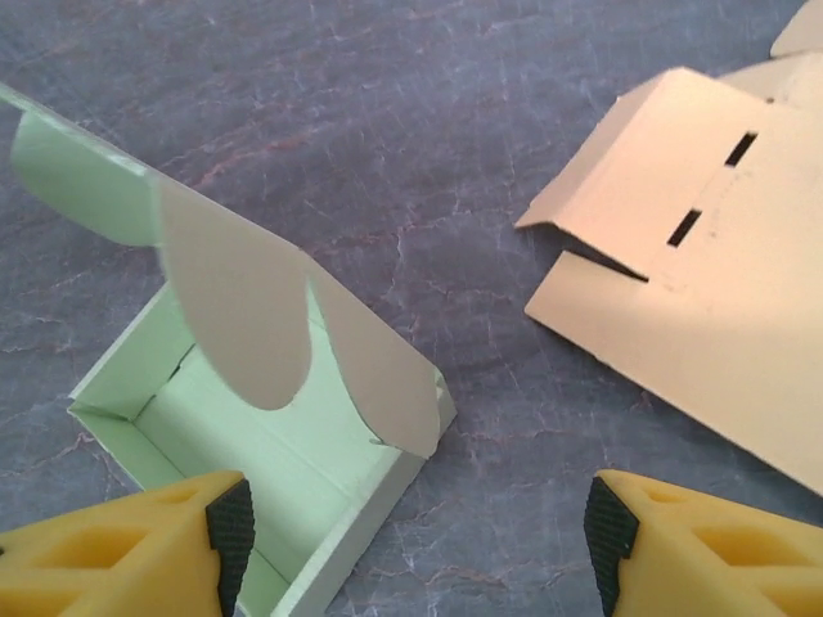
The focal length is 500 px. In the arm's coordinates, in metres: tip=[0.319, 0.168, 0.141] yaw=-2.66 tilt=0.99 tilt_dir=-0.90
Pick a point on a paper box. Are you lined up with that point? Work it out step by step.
Paper box: pixel (255, 369)
Where the gripper would land, going straight down: (505, 541)
Gap right in the image ≈ -0.023 m
Gap up in the image ≈ 0.018 m
Image right, in the arm's axes = (cos(yaw), sin(yaw)) = (cos(-2.66), sin(-2.66)) = (-0.886, -0.463)
Image up, in the arm's axes = (-sin(yaw), cos(yaw)) = (0.463, -0.886)
Move = gap right * image right + gap up * image up = -0.023 * (-0.886, -0.463) + 0.018 * (0.463, -0.886) = (0.029, -0.005) m
Goal = tip + move = (0.319, 0.168) + (0.029, -0.005) = (0.348, 0.163) m
Length of the move = sqrt(0.029^2 + (-0.005)^2) = 0.029 m
Lined up (within 0.02 m)? 0.029 >= 0.02, so no
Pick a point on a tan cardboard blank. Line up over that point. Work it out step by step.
Tan cardboard blank: pixel (722, 333)
Where the gripper would land, going straight down: (505, 541)
Gap right in the image ≈ 0.091 m
Gap up in the image ≈ 0.068 m
Image right, in the arm's axes = (cos(yaw), sin(yaw)) = (cos(-2.66), sin(-2.66)) = (-0.886, -0.463)
Image up, in the arm's axes = (-sin(yaw), cos(yaw)) = (0.463, -0.886)
Move = gap right * image right + gap up * image up = 0.091 * (-0.886, -0.463) + 0.068 * (0.463, -0.886) = (-0.049, -0.102) m
Goal = tip + move = (0.319, 0.168) + (-0.049, -0.102) = (0.270, 0.066) m
Length of the move = sqrt((-0.049)^2 + (-0.102)^2) = 0.113 m
Lined up before the move (within 0.02 m)? 0.113 >= 0.02, so no
